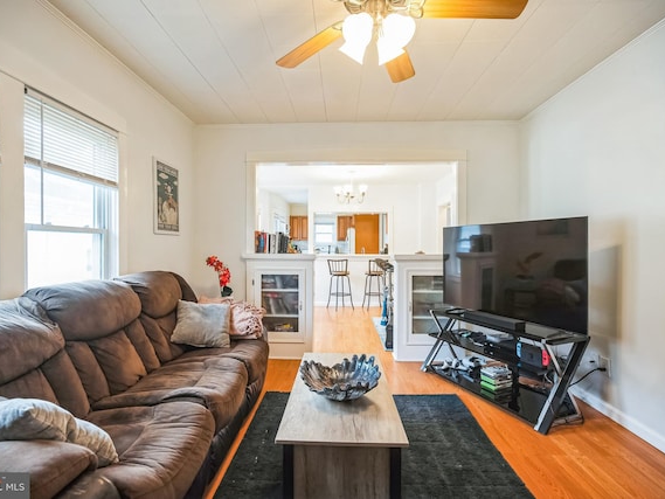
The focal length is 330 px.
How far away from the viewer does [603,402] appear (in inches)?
96.9

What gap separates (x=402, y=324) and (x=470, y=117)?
7.42ft

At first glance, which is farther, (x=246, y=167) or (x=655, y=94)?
(x=246, y=167)

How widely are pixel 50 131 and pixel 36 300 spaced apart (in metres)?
0.98

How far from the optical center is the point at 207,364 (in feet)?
6.98

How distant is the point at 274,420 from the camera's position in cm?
227

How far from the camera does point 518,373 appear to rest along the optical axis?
261 centimetres

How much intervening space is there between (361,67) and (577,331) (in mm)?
2352

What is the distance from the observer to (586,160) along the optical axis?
2616 mm

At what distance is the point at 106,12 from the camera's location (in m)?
1.82

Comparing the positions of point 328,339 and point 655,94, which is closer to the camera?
point 655,94

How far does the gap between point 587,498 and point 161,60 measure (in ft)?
11.9

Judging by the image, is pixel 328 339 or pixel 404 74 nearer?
pixel 404 74

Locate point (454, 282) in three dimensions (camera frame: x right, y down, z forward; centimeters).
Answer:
(113, 31, 312)

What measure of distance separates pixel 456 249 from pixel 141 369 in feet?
8.76

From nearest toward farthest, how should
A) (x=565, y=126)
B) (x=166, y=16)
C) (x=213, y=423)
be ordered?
(x=213, y=423) < (x=166, y=16) < (x=565, y=126)

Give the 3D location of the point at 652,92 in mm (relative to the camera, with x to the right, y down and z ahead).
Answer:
(1971, -965, 2094)

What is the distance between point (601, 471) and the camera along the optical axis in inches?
73.0

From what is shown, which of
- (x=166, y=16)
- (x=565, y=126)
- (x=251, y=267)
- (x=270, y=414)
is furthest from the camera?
(x=251, y=267)

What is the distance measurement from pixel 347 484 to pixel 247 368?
1058mm

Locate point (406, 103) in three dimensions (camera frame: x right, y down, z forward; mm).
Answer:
(676, -1350, 3068)

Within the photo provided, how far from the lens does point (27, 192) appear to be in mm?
1727

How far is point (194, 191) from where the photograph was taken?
3610mm
